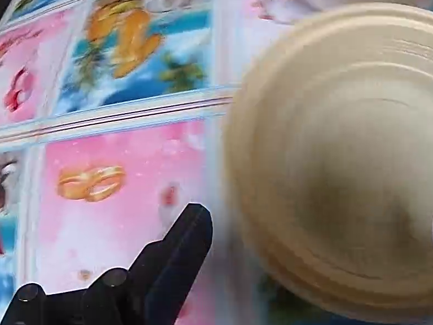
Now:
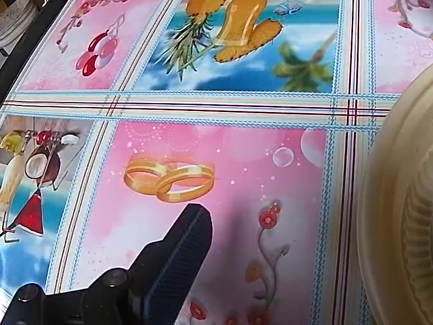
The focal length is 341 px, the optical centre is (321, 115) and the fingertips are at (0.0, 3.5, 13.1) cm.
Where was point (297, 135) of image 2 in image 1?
[181, 127]
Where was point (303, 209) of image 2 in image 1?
[194, 186]
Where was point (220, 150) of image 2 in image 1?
[126, 151]
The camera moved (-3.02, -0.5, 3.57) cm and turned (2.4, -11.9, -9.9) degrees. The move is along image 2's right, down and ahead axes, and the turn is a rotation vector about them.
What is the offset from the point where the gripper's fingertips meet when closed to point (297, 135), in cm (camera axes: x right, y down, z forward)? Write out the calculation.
Same point in image 1: (181, 127)
Lens distortion: too large to triangulate
Depth ≈ 16.5 cm
Right of the camera = (x − centre x) × depth ÷ focal length = (297 − 321) × 16.5 ÷ 341 = -1.2 cm
Down from the camera = (y − centre y) × depth ÷ focal length = (135 − 115) × 16.5 ÷ 341 = 1.0 cm
From the fingertips = (right, down, depth) − fingertips = (-1.2, 1.0, 16.5) − (0.0, 3.5, 13.1) = (-1.2, -2.5, 3.4) cm
Between the fingers? no
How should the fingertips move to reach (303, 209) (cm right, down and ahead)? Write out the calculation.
Same point in image 1: (194, 186)
Lens distortion: too large to triangulate
Depth ≈ 14.4 cm
Right of the camera = (x − centre x) × depth ÷ focal length = (303 − 321) × 14.4 ÷ 341 = -0.8 cm
Down from the camera = (y − centre y) × depth ÷ focal length = (209 − 115) × 14.4 ÷ 341 = 4.0 cm
From the fingertips = (right, down, depth) − fingertips = (-0.8, 4.0, 14.4) − (0.0, 3.5, 13.1) = (-0.8, 0.5, 1.3) cm
Between the fingers? maybe
